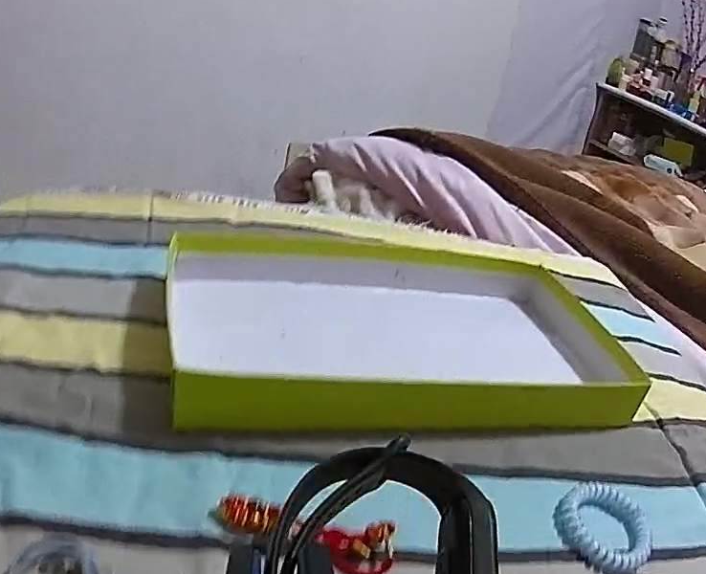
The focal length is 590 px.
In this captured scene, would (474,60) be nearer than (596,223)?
No

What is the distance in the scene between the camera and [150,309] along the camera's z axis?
33.5 centimetres

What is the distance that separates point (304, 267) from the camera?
394mm

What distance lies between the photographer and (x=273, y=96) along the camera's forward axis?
1.443m

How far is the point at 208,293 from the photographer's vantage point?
0.364m

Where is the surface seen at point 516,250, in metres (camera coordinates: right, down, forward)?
(0.155, -0.039, 0.549)

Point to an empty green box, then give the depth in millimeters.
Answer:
[409,402], 274 millimeters

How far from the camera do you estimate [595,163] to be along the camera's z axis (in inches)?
44.58

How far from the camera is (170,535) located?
0.658 ft

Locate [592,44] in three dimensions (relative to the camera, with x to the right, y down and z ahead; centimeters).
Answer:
(99.8, -103.8, 215.9)

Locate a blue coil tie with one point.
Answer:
(606, 527)

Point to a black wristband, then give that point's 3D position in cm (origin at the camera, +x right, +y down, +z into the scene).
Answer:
[462,565], at (2.7, 6.2, 12.2)

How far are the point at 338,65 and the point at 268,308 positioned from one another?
4.298 feet

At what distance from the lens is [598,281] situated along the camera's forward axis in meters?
0.537

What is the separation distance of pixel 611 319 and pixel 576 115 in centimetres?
212.2

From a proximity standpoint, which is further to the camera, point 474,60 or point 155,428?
point 474,60

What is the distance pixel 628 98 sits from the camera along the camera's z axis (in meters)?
2.247

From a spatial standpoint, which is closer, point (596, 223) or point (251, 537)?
point (251, 537)

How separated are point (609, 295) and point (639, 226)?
397mm

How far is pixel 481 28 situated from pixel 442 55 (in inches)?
7.67

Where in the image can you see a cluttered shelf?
(668, 124)
